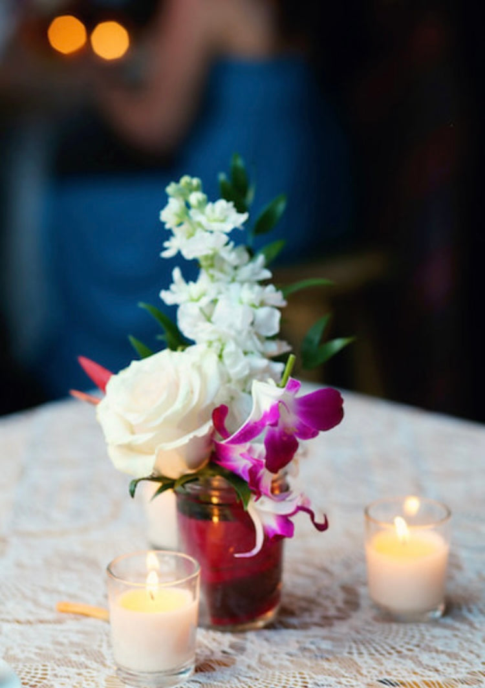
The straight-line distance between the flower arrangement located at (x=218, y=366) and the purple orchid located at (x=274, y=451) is 0.072 m.
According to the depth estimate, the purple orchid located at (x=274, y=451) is 0.825 m from the camera.
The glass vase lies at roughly 0.906 m from the camera.
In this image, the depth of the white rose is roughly 0.850 m.
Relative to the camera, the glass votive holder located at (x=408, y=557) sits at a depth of 0.930 m.
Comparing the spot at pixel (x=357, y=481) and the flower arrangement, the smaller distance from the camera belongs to the flower arrangement.
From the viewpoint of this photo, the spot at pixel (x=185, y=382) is 0.850 m away.
